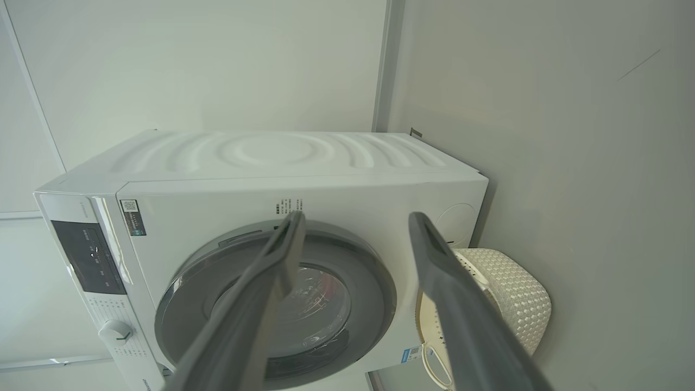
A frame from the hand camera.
Q: From this vantage point, how far off is the washing machine door at x=182, y=304, in cm? Answer in JSON.
A: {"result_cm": 44.4}
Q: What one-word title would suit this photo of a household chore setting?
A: Laundry
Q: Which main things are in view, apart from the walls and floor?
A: Washing machine, woven-look basket, gripper fingers
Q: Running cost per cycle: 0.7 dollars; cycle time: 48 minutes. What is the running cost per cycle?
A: The running cost is 0.7 dollars per cycle.
Q: the depth at the point at x=543, y=136, in cm? Answer in JSON.
A: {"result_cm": 45.6}
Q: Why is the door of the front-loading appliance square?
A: The door isn't square; it is round.
